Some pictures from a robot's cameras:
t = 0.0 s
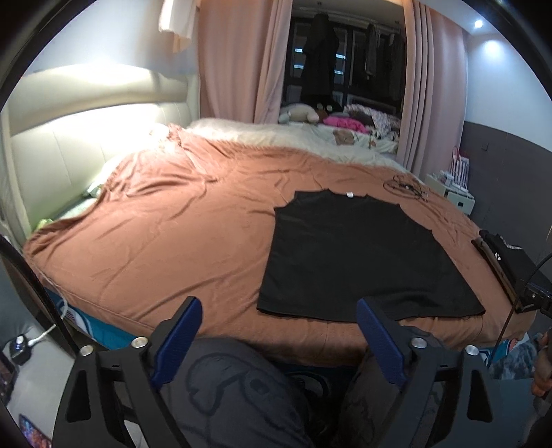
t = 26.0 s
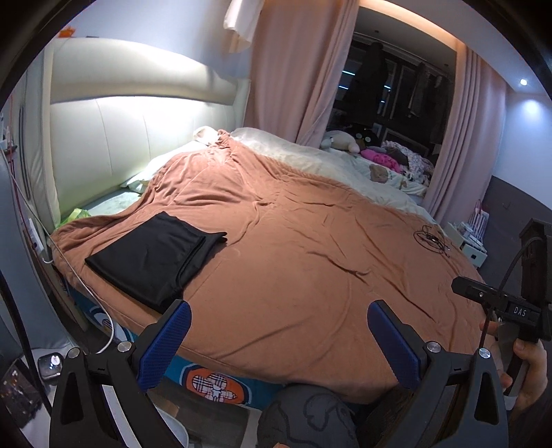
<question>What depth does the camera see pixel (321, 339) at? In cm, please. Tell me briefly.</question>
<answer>It's about 35.8 centimeters away.</answer>
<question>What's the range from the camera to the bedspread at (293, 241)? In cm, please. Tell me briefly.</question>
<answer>About 64.7 centimeters from the camera.</answer>
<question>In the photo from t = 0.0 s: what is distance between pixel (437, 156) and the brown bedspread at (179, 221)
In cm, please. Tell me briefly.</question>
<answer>Best guess: 202.0 centimeters.</answer>
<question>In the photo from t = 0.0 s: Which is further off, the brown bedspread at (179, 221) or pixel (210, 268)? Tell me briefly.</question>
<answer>The brown bedspread at (179, 221) is more distant.</answer>
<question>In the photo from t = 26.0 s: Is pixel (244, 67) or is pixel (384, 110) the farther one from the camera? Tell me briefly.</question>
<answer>Probably pixel (384, 110).</answer>
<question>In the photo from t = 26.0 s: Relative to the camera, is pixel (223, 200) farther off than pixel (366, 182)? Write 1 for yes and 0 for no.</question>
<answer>0</answer>
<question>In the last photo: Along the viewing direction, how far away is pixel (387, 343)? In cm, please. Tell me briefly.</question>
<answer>8.4 centimeters, roughly.</answer>
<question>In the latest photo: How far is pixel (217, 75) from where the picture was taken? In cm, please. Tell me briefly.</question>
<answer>That's 104.5 centimeters.</answer>
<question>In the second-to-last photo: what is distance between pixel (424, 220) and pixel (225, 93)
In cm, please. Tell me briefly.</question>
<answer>They're about 166.5 centimeters apart.</answer>
